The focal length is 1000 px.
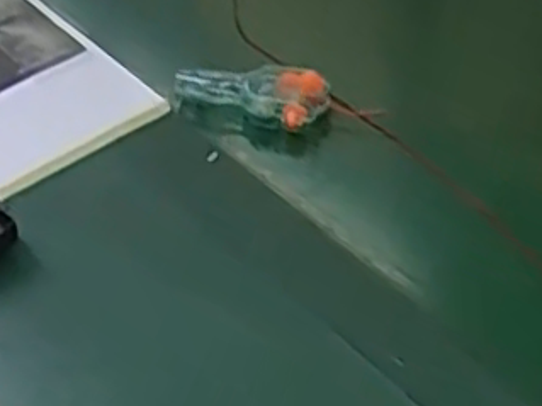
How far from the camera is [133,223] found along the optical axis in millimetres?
722

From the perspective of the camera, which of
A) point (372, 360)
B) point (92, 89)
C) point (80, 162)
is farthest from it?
point (92, 89)

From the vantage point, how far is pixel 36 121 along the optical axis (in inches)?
32.91

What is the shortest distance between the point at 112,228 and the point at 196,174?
7.8 centimetres

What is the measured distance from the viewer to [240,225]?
2.388 feet

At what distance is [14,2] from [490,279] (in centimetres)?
55.3

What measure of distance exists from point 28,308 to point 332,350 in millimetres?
205

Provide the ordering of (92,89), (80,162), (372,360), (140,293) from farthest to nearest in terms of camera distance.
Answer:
(92,89)
(80,162)
(140,293)
(372,360)

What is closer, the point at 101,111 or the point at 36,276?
the point at 36,276

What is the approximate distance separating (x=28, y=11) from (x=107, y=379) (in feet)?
1.520

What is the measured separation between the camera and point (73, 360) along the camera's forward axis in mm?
629

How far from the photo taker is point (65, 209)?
2.367ft

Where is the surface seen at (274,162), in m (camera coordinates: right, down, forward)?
(0.003, -0.031, 0.772)

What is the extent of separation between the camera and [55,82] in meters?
0.855

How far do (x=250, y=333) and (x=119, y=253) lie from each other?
4.64 inches

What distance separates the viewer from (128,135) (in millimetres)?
779

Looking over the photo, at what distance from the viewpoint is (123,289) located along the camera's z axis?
677 mm

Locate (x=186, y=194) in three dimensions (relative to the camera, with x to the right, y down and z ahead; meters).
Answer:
(-0.063, -0.006, 0.742)

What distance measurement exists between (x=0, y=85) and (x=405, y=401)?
47.0 centimetres

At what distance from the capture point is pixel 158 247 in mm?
709

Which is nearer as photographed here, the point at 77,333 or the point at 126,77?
the point at 77,333

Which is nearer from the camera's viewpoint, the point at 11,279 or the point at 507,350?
the point at 507,350

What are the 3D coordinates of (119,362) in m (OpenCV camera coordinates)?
(-0.095, 0.100, 0.629)
